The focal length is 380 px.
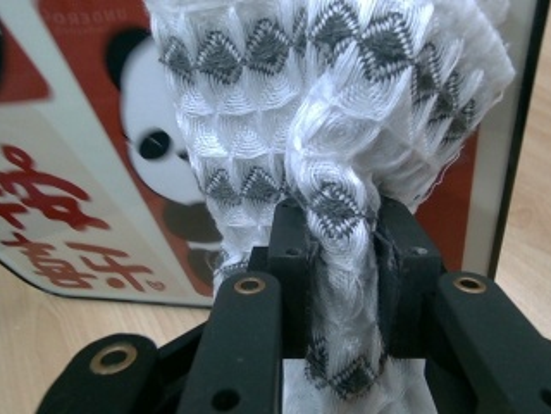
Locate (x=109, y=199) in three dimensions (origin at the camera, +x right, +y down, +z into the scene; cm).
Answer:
(-7.6, -0.4, 18.0)

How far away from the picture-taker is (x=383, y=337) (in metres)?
0.078

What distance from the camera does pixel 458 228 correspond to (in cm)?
13.4

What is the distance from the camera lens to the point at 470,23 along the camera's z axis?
6.6 cm

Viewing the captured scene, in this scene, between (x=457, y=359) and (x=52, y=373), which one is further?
(x=52, y=373)

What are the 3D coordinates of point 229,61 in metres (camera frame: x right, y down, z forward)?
(-0.009, -0.031, 0.080)

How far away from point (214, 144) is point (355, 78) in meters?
0.038

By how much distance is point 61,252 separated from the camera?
0.766 ft

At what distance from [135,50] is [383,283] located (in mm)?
99

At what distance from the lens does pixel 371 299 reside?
0.256 feet

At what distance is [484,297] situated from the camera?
62 mm

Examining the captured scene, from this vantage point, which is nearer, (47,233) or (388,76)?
(388,76)

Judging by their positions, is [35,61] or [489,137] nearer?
[489,137]

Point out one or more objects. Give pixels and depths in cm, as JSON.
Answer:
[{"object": "board", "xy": [73, 173], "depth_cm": 17.2}, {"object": "cloth", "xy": [322, 104], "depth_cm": 7.2}]

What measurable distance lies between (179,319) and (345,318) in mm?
194

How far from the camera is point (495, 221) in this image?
0.132 metres

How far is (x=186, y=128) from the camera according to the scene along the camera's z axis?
3.64 inches

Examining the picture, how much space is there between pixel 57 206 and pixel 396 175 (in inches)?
6.96
